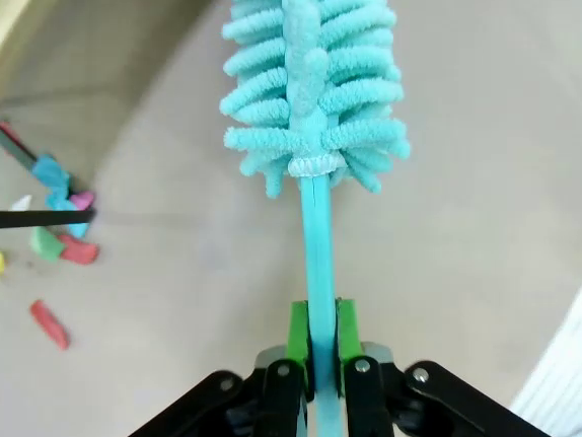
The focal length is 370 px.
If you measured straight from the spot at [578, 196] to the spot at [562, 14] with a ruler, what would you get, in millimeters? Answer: 181
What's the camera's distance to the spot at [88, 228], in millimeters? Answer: 266
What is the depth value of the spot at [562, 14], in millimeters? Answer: 248
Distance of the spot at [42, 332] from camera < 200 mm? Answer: nope
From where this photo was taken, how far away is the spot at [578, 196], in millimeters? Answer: 255
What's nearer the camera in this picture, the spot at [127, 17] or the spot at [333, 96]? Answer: spot at [333, 96]
